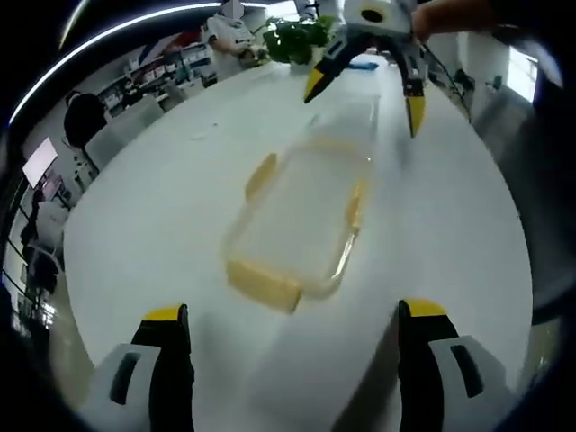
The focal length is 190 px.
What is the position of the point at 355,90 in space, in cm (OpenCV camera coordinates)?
(16.3, -33.2, 40.7)

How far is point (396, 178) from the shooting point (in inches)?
7.57

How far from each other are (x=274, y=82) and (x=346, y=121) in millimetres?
449

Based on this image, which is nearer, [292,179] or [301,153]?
[292,179]

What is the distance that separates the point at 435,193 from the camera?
0.561 feet

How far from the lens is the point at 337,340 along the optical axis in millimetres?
109

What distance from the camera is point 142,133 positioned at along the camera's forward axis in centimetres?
58.5

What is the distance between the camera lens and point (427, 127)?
0.861 feet

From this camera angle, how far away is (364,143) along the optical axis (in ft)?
0.79

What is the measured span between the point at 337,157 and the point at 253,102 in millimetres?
339

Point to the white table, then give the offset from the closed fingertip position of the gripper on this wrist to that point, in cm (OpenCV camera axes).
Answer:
(153, 207), offset (-20.5, -6.3, 10.2)

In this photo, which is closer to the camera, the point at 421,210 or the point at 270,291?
the point at 270,291

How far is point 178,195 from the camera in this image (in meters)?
0.23

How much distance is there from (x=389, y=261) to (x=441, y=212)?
0.09m

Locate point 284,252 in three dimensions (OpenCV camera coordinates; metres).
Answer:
(-0.007, 0.031, 0.158)

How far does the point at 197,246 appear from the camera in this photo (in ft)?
0.57

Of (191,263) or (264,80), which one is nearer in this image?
(191,263)

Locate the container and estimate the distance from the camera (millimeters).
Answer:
(301, 220), 175 millimeters

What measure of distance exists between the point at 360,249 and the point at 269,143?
0.666 ft
